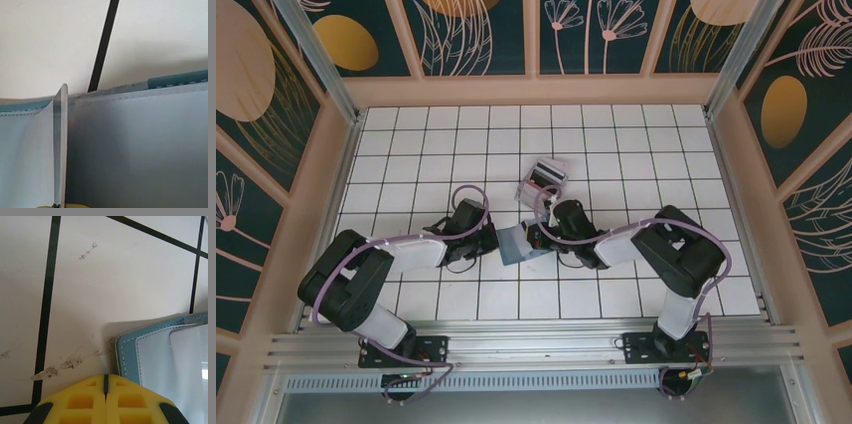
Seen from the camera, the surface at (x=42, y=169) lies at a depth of 127mm.
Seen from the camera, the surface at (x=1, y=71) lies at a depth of 158mm.
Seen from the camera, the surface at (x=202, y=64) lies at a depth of 103mm.
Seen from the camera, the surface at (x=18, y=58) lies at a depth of 152mm.
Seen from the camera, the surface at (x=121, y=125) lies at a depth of 112mm.
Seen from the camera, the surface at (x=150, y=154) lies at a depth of 105mm.
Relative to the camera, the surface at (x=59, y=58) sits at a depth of 137mm.
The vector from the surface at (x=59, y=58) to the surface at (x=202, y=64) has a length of 57mm.
